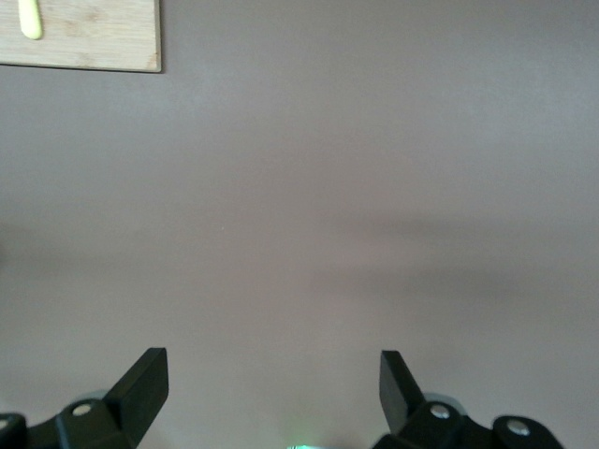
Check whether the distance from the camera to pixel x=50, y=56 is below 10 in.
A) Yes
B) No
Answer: B
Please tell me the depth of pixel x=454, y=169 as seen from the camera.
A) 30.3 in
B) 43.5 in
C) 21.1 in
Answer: C
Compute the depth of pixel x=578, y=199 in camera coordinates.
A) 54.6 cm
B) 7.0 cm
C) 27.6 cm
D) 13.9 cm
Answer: A
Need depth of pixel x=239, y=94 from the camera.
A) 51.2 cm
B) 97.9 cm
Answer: A
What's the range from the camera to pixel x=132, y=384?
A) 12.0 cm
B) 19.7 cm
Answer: A
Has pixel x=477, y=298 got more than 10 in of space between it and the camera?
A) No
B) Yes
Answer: B
